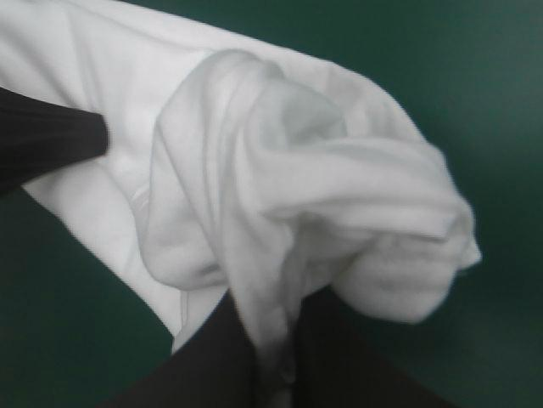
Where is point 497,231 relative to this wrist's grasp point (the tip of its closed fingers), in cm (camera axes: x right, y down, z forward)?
(7.7, -1.6, 2.4)

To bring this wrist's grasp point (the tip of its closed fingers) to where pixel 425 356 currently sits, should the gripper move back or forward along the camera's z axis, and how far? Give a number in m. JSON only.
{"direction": "forward", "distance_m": 0.040}

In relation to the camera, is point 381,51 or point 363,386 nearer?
point 363,386

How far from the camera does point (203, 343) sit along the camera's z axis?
78mm

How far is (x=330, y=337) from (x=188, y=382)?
0.03m

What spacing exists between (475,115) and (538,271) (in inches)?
2.23

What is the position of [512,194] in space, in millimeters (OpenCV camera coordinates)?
(82, 3, 144)

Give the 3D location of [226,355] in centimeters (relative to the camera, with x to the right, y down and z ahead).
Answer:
(-0.8, 3.0, 7.4)

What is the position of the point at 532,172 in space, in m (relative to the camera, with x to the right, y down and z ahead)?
(0.087, -0.004, 0.141)

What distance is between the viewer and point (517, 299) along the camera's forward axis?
14.5cm

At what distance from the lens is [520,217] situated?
0.14m

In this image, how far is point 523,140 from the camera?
0.466 ft

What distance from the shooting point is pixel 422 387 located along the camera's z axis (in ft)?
0.22

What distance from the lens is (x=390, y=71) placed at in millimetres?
162

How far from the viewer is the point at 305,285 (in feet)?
0.34

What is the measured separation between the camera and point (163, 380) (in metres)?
0.07

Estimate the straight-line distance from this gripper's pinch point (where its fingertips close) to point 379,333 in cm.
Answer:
7.0

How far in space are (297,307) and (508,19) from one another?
12.0 centimetres

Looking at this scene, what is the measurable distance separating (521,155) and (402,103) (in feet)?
0.14

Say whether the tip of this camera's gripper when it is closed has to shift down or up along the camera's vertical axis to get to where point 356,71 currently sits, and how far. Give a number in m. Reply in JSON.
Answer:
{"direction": "up", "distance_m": 0.077}

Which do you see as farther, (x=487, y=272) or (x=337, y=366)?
(x=487, y=272)

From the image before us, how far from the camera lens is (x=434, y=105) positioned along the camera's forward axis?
155 millimetres

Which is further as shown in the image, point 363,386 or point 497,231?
point 497,231

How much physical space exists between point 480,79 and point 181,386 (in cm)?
13.7
